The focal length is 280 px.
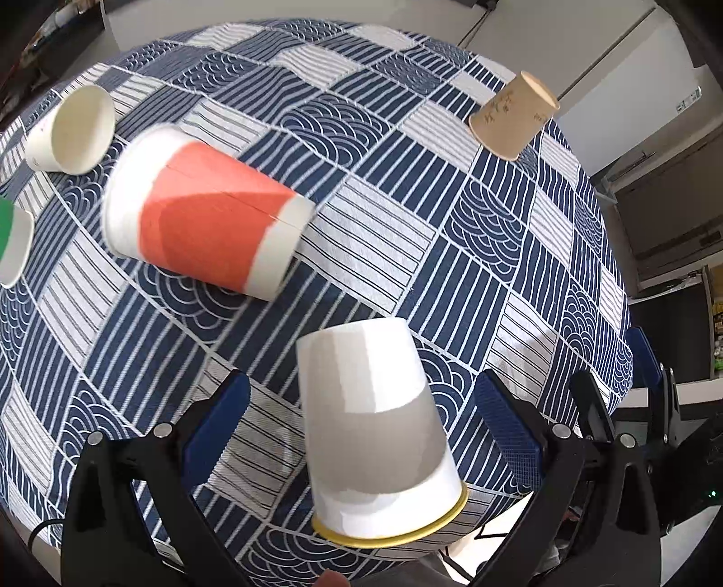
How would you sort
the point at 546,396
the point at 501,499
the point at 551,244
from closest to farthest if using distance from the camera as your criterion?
the point at 501,499
the point at 546,396
the point at 551,244

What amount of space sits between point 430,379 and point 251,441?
0.372 feet

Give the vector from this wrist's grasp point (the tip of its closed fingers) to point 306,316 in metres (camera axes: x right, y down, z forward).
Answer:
(-0.030, -0.023, 0.023)

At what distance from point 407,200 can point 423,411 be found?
0.146 m

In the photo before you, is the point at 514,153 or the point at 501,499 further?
the point at 514,153

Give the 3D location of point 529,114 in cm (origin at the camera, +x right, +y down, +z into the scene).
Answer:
(15.5, -16.5, 18.1)

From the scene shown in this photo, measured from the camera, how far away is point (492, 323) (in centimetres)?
18.7

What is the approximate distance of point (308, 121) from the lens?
0.185 meters

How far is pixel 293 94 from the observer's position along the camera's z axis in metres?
0.188

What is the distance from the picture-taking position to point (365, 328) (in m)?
0.105

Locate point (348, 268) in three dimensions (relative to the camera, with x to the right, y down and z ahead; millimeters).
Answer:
(-7, -15, 167)

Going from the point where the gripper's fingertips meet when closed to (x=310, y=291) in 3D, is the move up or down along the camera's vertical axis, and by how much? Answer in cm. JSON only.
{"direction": "up", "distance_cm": 3.6}

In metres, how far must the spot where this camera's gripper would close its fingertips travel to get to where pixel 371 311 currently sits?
0.043

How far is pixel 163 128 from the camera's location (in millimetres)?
89

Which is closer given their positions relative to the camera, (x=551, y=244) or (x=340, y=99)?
(x=340, y=99)

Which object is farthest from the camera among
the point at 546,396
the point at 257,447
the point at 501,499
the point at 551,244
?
the point at 551,244

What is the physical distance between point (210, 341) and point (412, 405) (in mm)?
110

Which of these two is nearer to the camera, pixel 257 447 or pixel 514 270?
pixel 257 447

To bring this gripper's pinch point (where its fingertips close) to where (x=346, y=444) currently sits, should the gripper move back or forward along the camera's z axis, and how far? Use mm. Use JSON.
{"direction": "back", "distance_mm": 41}

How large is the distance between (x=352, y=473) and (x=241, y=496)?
90mm

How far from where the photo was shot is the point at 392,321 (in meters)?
0.110

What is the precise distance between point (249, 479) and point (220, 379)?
61mm

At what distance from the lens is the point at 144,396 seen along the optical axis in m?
0.116

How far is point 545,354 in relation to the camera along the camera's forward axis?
7.74 inches

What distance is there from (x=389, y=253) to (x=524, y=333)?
0.417 feet

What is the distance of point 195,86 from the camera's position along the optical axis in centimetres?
16.7

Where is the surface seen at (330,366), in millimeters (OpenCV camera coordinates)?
(-11, 27, 102)
